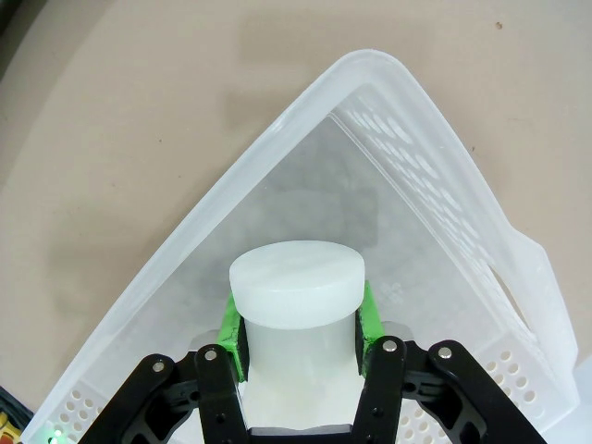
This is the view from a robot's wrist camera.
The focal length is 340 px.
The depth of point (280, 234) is 6.1 inches.
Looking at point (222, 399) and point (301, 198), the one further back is point (301, 198).
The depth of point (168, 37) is 4.6 inches.
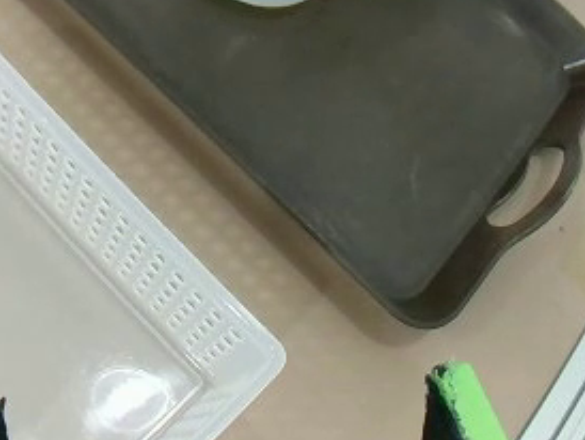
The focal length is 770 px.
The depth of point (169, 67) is 17.5 inches.
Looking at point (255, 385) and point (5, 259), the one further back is point (5, 259).
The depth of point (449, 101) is 19.8 inches.
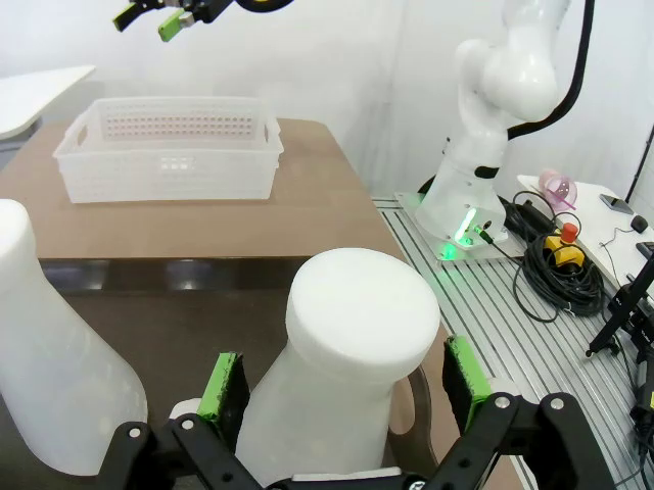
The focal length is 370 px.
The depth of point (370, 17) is 43.7 inches.
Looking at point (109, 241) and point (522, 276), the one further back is point (522, 276).
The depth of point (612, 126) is 62.3 inches.
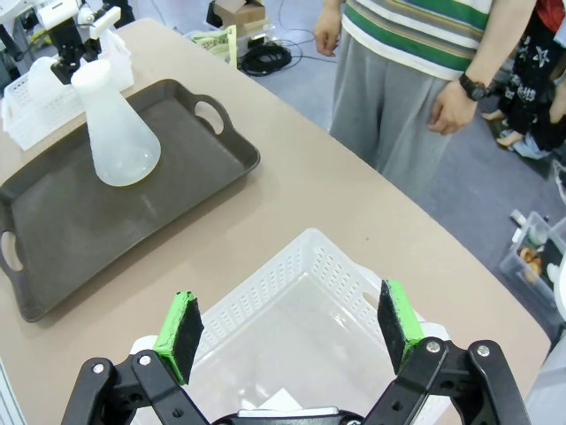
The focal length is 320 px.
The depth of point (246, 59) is 79.7 inches.
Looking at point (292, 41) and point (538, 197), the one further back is point (292, 41).
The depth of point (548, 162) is 68.1 inches.
